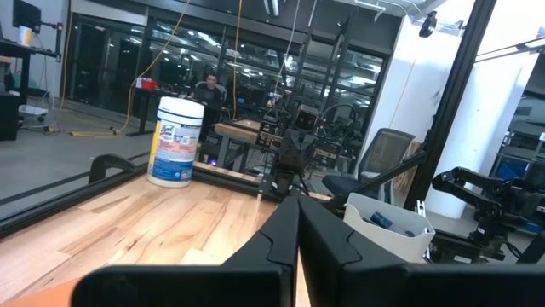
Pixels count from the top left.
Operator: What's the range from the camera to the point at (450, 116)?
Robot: about 2.3 ft
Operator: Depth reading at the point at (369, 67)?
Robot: about 15.4 ft
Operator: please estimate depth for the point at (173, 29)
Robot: about 15.7 ft
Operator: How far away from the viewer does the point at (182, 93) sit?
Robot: about 15.0 ft
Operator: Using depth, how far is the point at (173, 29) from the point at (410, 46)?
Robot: about 13.2 ft
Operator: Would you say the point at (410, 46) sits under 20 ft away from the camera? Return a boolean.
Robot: true
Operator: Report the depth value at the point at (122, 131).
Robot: about 14.8 ft
